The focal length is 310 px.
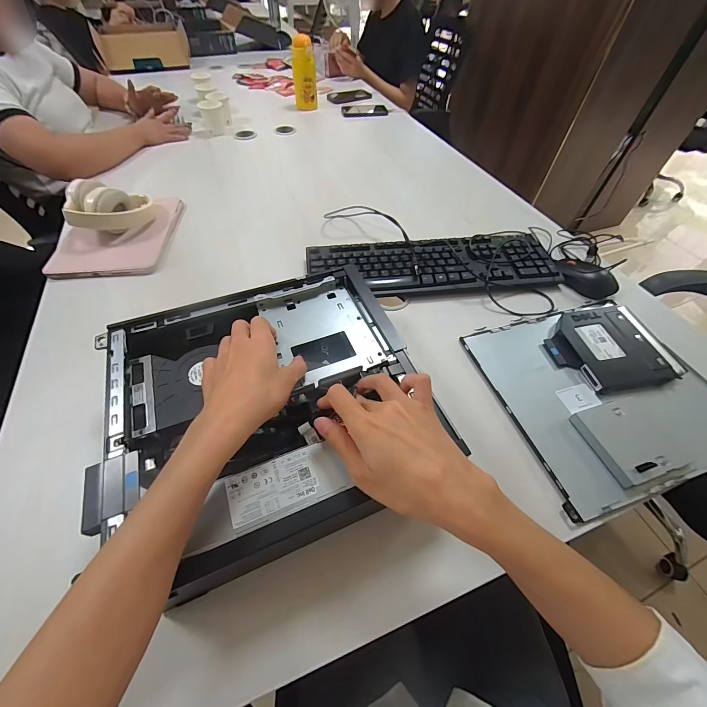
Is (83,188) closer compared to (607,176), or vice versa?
(83,188)

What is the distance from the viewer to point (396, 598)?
30.8cm

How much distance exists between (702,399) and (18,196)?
1607 millimetres

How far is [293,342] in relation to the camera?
1.249 feet

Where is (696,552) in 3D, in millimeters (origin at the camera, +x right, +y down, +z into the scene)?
(1017, 590, 929)

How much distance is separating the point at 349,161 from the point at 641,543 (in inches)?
57.16

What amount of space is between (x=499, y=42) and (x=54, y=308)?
2.23m

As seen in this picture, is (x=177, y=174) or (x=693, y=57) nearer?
(x=177, y=174)

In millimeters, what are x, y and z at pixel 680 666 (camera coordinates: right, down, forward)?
(227, 217, 217)

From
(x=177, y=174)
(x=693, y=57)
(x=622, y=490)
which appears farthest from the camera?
(x=693, y=57)

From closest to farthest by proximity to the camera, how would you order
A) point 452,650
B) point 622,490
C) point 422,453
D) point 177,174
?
point 422,453, point 622,490, point 452,650, point 177,174

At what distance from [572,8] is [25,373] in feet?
7.17

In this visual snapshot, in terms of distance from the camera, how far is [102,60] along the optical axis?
53.43 inches

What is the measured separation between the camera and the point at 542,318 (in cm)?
52.1

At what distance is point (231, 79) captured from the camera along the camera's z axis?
4.273ft

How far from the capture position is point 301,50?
1.00 m

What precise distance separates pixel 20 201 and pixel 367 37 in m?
1.58

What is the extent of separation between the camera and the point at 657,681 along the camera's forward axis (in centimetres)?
21.5

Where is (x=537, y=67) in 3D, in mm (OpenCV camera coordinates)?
(867, -1349, 1476)

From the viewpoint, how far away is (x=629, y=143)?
1708 mm

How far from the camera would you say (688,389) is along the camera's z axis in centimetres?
43.1

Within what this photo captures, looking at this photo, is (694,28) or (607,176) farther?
(607,176)

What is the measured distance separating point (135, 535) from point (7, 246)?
0.67 m
